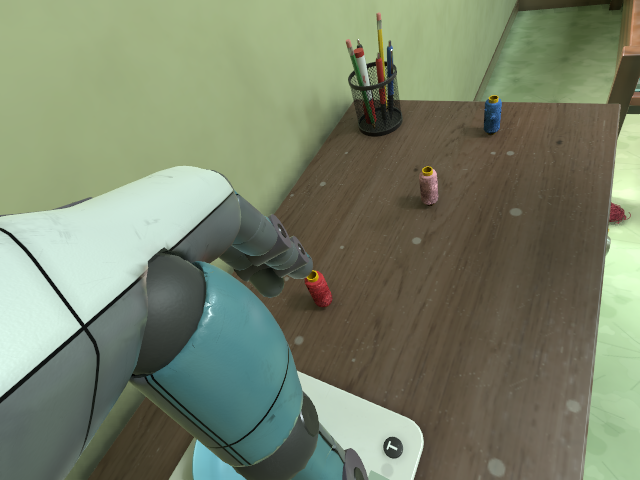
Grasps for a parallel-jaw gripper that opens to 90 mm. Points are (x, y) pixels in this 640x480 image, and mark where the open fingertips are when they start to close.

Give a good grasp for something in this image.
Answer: [[412, 190], [445, 186]]

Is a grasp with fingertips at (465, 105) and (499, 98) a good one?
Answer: No

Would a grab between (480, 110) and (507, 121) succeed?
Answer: Yes

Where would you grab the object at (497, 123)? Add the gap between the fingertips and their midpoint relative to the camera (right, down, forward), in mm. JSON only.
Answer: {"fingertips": [[477, 117], [508, 115]], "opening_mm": 44, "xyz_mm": [266, -190, 597]}

